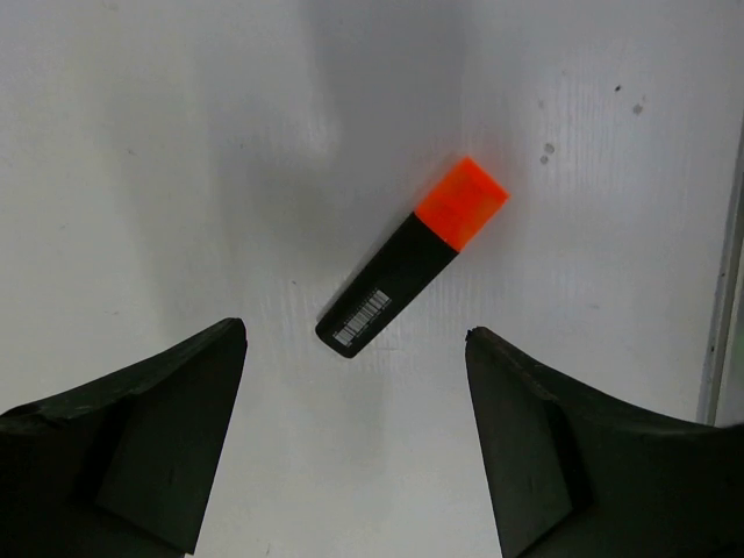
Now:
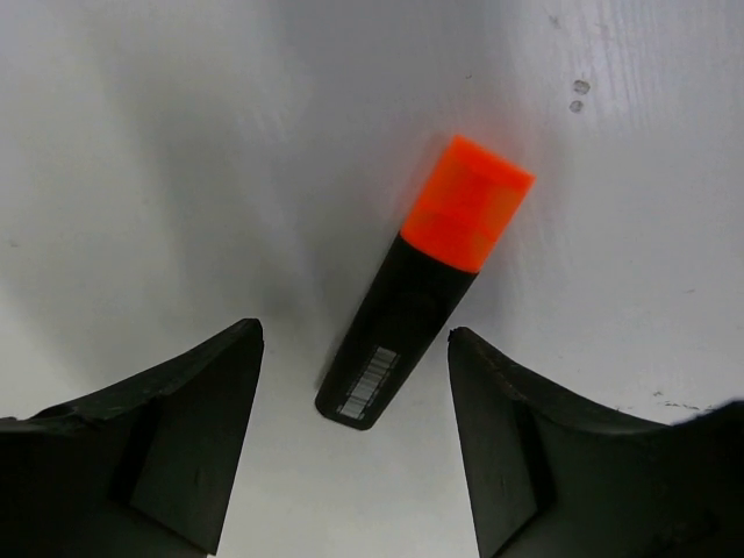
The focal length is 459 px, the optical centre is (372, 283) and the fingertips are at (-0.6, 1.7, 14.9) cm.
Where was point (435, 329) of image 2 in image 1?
[421, 286]
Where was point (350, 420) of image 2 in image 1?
[340, 346]
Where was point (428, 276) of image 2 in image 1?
[427, 245]
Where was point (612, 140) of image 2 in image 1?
[562, 187]
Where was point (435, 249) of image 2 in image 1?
[437, 229]
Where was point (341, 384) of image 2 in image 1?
[340, 316]
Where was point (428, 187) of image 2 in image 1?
[441, 186]
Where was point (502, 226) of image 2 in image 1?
[482, 223]
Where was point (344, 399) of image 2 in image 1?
[340, 327]
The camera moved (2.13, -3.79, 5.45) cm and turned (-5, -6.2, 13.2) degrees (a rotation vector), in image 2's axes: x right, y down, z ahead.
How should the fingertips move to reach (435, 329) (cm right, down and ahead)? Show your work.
Match in image 1: (421, 286)
Lens distortion: small
Without the rotation = (421, 286) rotated by (5, 6.2, -13.2) degrees = (467, 229)
Disparity in y = 229 − 329 = -100 px
Pixels from centre = 229 − 283 = -54 px
Depth = (focal length × move down − pixels from centre × move ahead) ÷ disparity = (459 × (-3.79) − (-54) × 5.45) ÷ (-100) = (-1739.61 − (-294.3)) ÷ (-100) = -1445.31 ÷ (-100) = 14.5 cm
Right of the camera = (x − centre x) × depth ÷ focal length = (435 − 372) × 14.5 ÷ 459 = 2.0 cm
Down from the camera = (y − centre y) × depth ÷ focal length = (329 − 283) × 14.5 ÷ 459 = 1.5 cm
From the fingertips = (right, down, depth) − fingertips = (2.0, 1.5, 14.5) − (-0.6, 1.7, 14.9) = (2.6, -0.2, -0.4) cm
Between the fingers? maybe
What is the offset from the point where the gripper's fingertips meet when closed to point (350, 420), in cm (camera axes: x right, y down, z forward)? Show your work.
Match in image 1: (340, 346)
Lens distortion: small
Without the rotation = (340, 346) rotated by (5, 6.2, -13.2) degrees = (400, 306)
Disparity in y = 306 − 420 = -114 px
Pixels from centre = 306 − 283 = 23 px
Depth = (focal length × move down − pixels from centre × move ahead) ÷ disparity = (459 × (-3.79) − 23 × 5.45) ÷ (-114) = (-1739.61 − 125.35) ÷ (-114) = -1864.96 ÷ (-114) = 16.4 cm
Right of the camera = (x − centre x) × depth ÷ focal length = (350 − 372) × 16.4 ÷ 459 = -0.8 cm
Down from the camera = (y − centre y) × depth ÷ focal length = (420 − 283) × 16.4 ÷ 459 = 4.9 cm
From the fingertips = (right, down, depth) − fingertips = (-0.8, 4.9, 16.4) − (-0.6, 1.7, 14.9) = (-0.2, 3.2, 1.5) cm
Between the fingers? no
